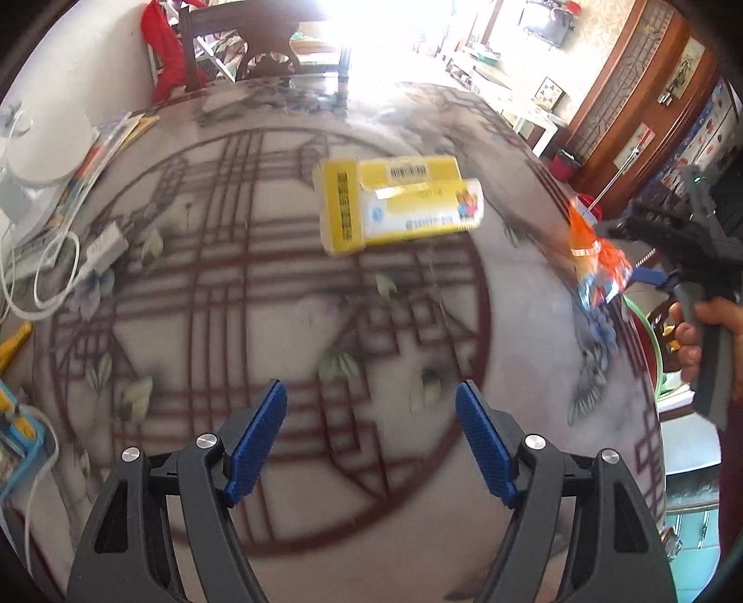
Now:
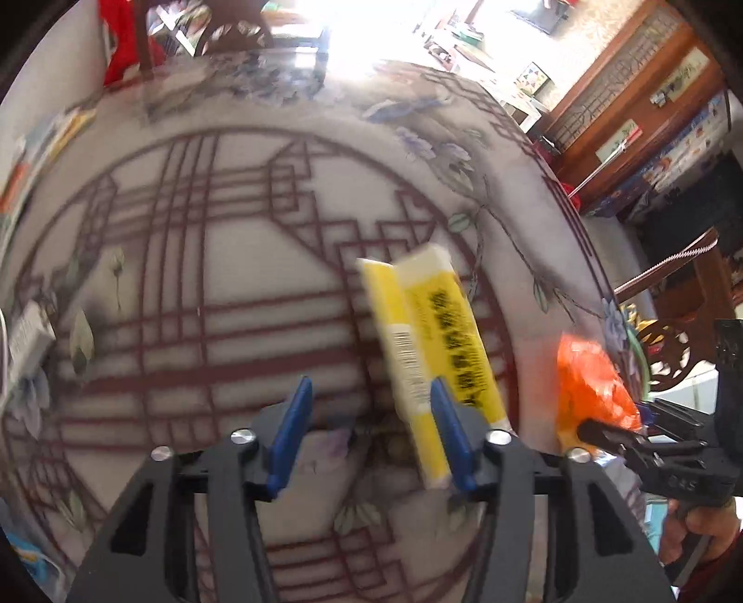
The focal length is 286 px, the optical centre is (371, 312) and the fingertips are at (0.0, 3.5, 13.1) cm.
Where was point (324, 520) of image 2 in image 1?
[311, 365]
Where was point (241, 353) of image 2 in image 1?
[272, 247]
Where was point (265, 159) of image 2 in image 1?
[296, 146]
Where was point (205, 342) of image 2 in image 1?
[248, 241]
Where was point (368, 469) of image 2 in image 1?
[353, 328]
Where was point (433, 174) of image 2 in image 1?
[420, 155]
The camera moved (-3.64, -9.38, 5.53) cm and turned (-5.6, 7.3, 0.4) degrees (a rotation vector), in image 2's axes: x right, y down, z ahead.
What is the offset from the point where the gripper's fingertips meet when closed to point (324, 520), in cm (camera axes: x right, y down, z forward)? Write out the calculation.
Same point in image 1: (311, 365)
Lens distortion: too large to triangulate
Depth by eye ≈ 12.2 cm
Right of the camera ≈ -2.5 cm
Down from the camera ≈ 11.1 cm
Offset = (right, down, depth) − fingertips = (-2.5, 11.1, 12.2) − (0.0, 3.5, 13.1) = (-2.5, 7.6, -0.9) cm
Between the fingers? no
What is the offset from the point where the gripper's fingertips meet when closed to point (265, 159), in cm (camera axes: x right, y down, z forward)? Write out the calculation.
Same point in image 1: (296, 146)
Lens distortion: too large to triangulate
Depth by eye ≈ 19.0 cm
Right of the camera ≈ -8.3 cm
Down from the camera ≈ -12.0 cm
Offset = (right, down, depth) − fingertips = (-8.3, -12.0, 19.0) − (0.0, 3.5, 13.1) = (-8.3, -15.5, 5.9) cm
Between the fingers? no
